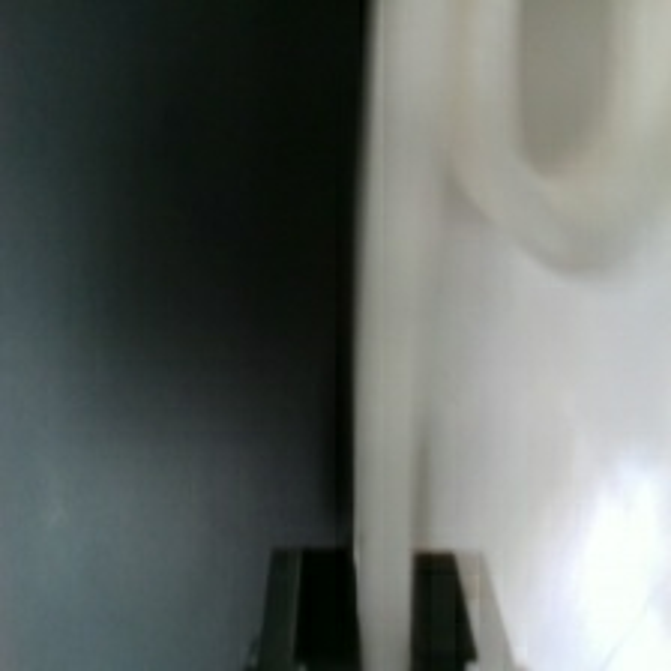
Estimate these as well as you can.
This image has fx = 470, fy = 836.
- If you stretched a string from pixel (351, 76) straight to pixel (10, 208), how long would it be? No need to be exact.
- 6 cm
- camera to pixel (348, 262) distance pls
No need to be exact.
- 9 cm
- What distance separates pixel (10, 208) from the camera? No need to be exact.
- 9 cm
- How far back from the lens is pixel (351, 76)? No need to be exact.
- 8 cm
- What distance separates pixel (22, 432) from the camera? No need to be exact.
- 9 cm
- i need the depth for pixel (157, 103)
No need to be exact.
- 8 cm
